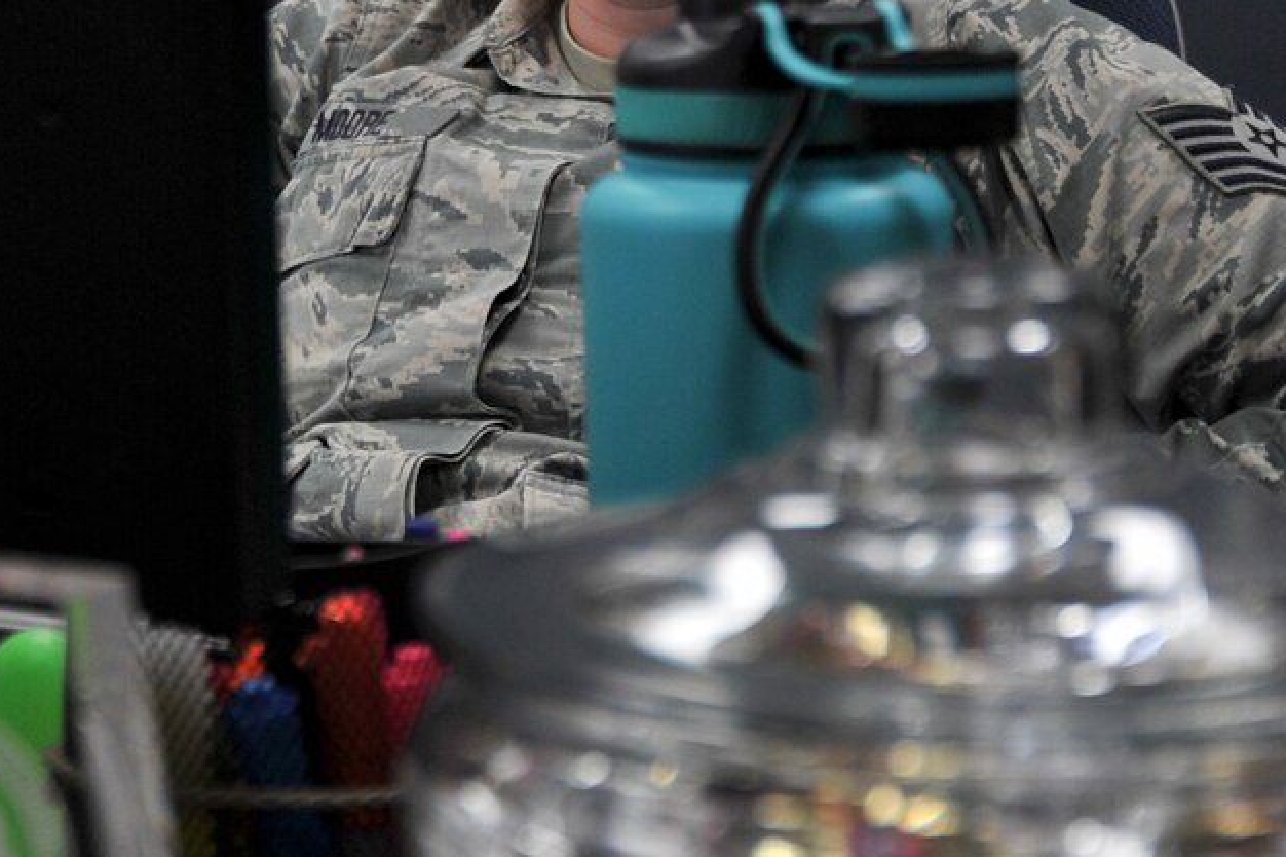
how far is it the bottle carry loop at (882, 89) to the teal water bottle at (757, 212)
0.06 m
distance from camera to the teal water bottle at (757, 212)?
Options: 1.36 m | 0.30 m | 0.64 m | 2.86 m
1.36 m
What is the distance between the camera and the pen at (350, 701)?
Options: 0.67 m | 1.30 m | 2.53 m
1.30 m
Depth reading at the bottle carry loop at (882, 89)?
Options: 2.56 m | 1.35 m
1.35 m
